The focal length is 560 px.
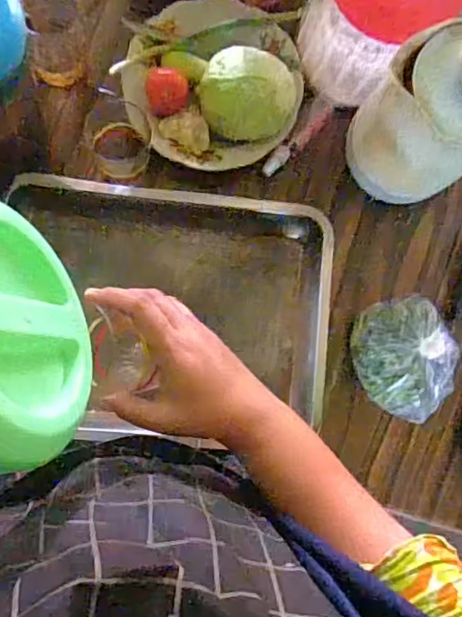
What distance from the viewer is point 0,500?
331 millimetres

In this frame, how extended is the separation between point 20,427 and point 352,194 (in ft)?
1.774

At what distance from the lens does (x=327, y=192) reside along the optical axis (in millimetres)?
695

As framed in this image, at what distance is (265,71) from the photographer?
0.626 m

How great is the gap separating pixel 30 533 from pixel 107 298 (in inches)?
6.17

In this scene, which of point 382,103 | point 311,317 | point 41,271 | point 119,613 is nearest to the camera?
point 119,613

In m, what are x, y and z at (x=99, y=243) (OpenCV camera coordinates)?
(-0.158, -0.077, 0.668)

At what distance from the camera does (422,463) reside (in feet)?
2.290

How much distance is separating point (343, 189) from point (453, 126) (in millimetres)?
186

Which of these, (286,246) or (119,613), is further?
(286,246)

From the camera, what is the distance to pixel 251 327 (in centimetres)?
68.8

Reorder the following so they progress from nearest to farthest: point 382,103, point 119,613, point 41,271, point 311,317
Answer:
1. point 119,613
2. point 41,271
3. point 382,103
4. point 311,317

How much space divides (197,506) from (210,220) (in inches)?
16.54

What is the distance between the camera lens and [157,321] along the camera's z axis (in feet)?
1.233

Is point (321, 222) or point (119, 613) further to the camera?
point (321, 222)

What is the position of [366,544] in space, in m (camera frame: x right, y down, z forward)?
(0.090, 0.156, 0.366)

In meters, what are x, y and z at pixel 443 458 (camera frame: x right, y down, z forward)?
(0.264, 0.187, 0.695)

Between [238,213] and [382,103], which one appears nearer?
[382,103]

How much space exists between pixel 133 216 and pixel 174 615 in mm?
521

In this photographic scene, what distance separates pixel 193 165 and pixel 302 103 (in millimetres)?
151

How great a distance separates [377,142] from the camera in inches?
23.52

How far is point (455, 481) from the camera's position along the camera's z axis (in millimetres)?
689

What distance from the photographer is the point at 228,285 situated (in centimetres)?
69.7
